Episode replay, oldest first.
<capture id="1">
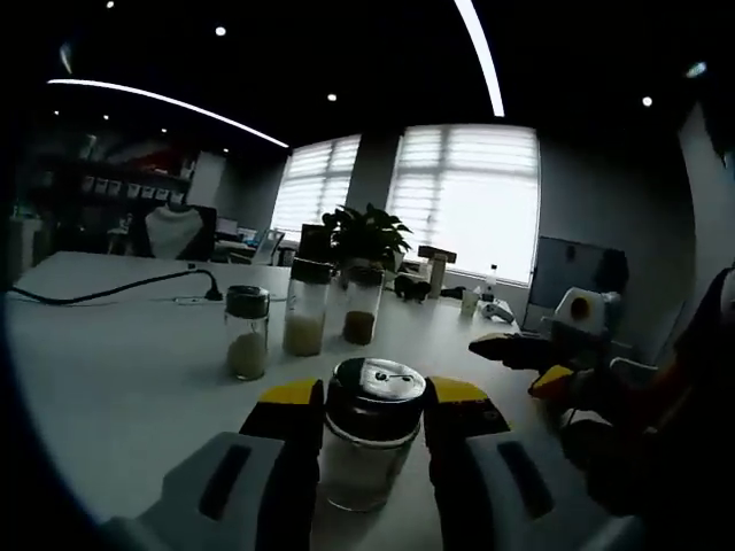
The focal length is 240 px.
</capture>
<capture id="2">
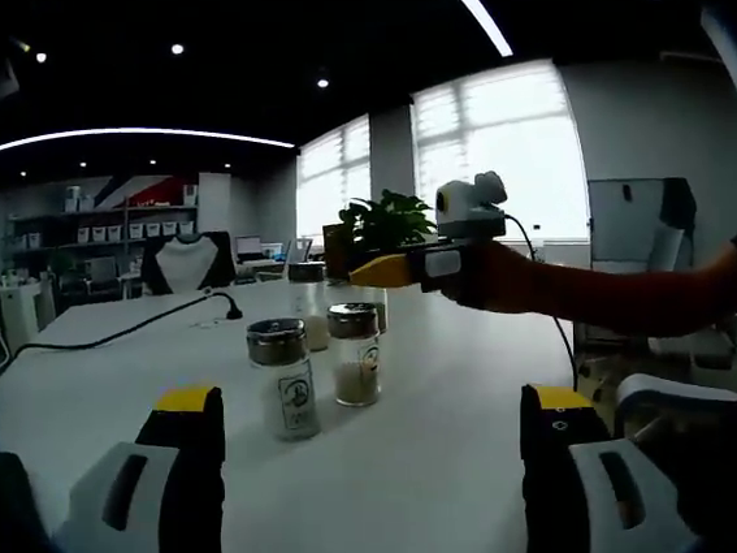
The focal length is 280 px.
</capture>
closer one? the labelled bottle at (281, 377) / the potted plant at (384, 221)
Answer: The labelled bottle is closest.
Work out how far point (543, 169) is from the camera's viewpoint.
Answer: The camera is 1.83 meters from point (543, 169).
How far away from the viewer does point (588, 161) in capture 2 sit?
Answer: Looks like 1.51 meters.
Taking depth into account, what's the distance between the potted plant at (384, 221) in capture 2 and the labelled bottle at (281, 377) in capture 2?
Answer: That's roughly 0.92 meters.
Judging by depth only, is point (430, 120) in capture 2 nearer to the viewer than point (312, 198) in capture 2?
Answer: Yes
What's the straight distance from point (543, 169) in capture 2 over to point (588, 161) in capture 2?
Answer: Straight line: 0.42 meters.
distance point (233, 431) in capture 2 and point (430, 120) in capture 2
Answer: Approximately 3.05 meters.
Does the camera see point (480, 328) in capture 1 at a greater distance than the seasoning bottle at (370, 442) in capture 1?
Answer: Yes
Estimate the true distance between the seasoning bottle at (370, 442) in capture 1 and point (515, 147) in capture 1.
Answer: Somewhere around 2.83 meters.
